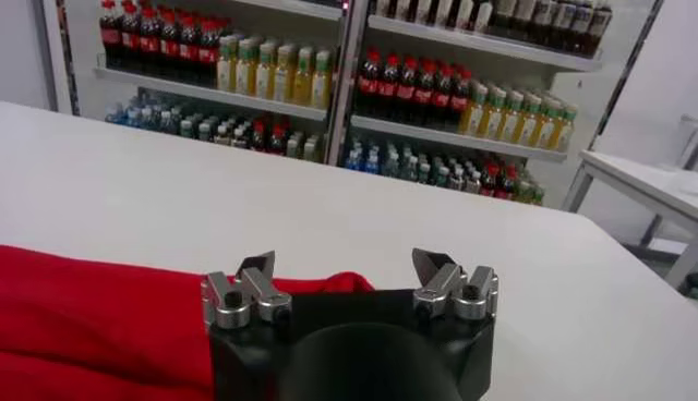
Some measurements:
1. Range to the red fabric at (x=87, y=317) in centimeters? Round it. If it isn't there, say missing.
27
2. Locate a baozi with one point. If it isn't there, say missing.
missing
3. What's the depth of the spot at (x=122, y=131) in this frame in centimeters? Round it.
62
4. I need to know which is nearer the camera, the spot at (x=471, y=107) or the spot at (x=140, y=291).
spot at (x=140, y=291)
